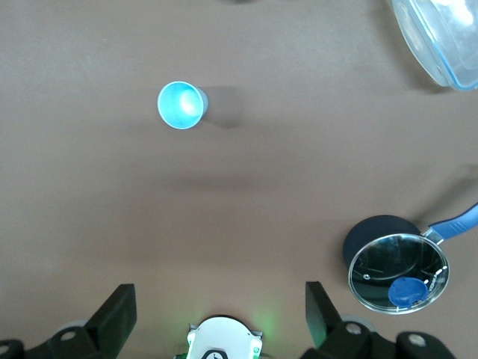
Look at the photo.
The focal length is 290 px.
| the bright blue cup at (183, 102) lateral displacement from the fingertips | left 9.4 centimetres |
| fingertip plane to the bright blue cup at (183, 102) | 40.4 centimetres |
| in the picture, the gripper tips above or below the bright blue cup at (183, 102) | below |
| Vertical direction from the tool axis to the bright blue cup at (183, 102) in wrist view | up |
